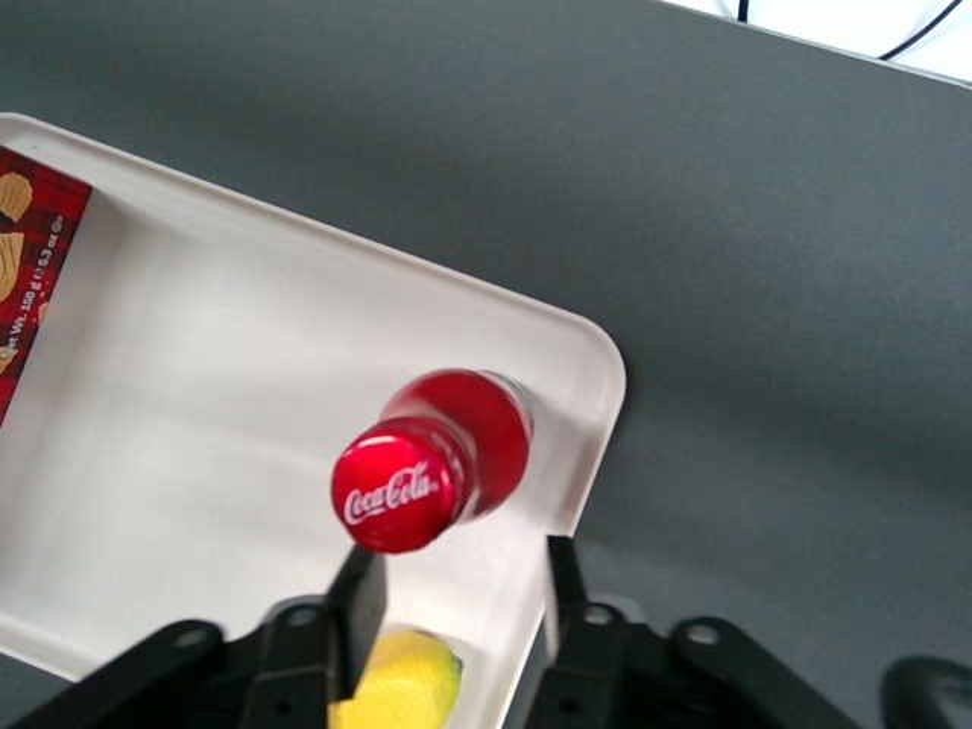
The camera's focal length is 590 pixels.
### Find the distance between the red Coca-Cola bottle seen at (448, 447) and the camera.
Roughly 4.9 inches

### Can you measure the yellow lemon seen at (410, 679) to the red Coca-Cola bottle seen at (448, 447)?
Roughly 7.4 inches

